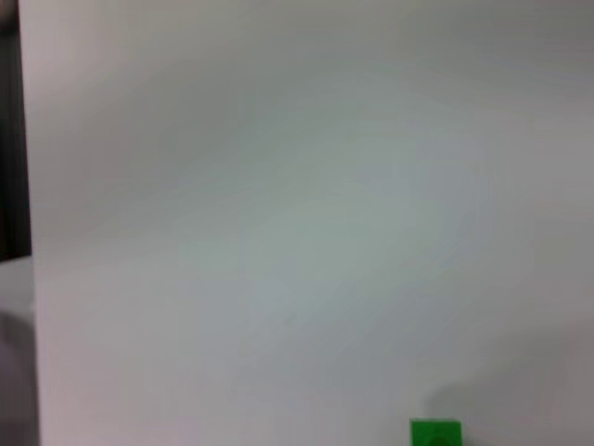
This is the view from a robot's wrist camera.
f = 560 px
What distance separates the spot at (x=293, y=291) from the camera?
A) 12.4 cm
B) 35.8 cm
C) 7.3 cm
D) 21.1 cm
D

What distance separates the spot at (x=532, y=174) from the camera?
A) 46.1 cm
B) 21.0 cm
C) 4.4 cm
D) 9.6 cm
B

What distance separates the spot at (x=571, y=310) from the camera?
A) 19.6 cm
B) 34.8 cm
A

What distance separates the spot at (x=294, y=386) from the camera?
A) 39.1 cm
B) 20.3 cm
B

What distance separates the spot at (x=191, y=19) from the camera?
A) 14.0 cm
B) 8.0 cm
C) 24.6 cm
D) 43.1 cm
C

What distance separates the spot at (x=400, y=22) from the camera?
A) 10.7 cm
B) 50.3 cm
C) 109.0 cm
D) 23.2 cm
D

